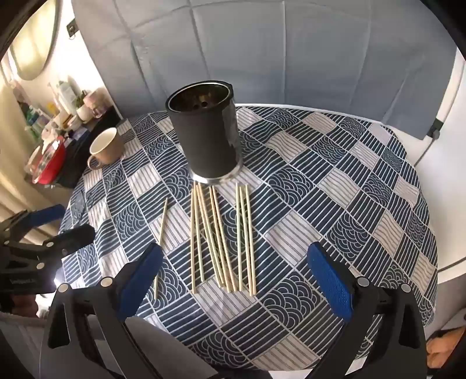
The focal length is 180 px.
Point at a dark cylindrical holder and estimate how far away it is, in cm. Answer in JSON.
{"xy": [201, 111], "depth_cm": 21.4}
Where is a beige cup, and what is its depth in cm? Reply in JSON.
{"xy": [107, 147], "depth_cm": 36.8}
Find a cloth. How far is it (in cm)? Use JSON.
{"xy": [335, 180], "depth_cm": 31.8}
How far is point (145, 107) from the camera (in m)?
0.505
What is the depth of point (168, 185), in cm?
35.5
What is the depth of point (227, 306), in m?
0.228
